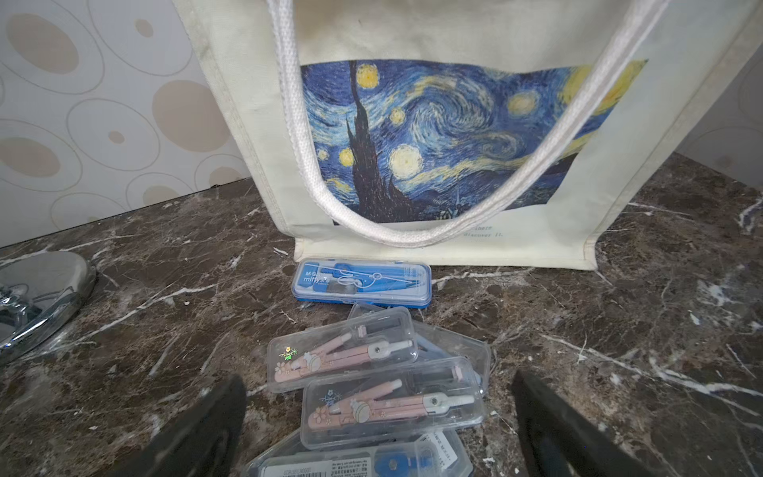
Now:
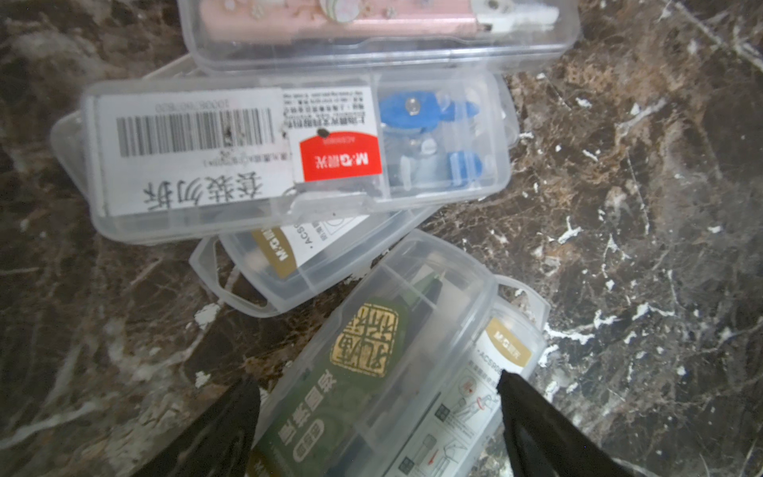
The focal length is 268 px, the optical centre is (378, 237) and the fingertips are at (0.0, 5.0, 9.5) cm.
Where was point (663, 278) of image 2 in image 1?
out of view
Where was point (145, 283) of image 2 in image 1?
out of view
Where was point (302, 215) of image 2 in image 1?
out of view
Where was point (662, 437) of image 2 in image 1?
out of view
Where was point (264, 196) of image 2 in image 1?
out of view
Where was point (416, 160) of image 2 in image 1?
out of view
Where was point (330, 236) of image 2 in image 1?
out of view
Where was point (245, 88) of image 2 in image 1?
[318, 460]
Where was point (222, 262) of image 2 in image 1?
out of view
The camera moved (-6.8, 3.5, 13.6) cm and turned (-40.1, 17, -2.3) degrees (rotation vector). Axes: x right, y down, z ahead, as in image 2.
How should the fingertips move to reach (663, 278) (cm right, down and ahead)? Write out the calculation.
Same point in image 1: out of view, so can't triangulate
Depth by eye ~ 15.2 cm
Right of the camera ~ 16.3 cm
Down from the camera ~ 2.2 cm
From the fingertips = (right, down, depth) - fingertips = (16.3, 2.2, 15.2) - (0.0, 5.0, 9.5) = (16.3, -2.8, 5.7) cm
Between the fingers? no
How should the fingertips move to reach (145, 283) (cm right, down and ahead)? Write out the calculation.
Same point in image 1: out of view, so can't triangulate
Depth by eye ~ 10.1 cm
Right of the camera = (x - centre x) * depth / focal length = (145 - 378) * 10.1 / 268 = -8.8 cm
Down from the camera = (y - centre y) * depth / focal length = (283 - 237) * 10.1 / 268 = 1.7 cm
From the fingertips = (right, down, depth) - fingertips = (-8.8, 1.7, 10.1) - (0.0, 5.0, 9.5) = (-8.8, -3.3, 0.6) cm
Between the fingers? no
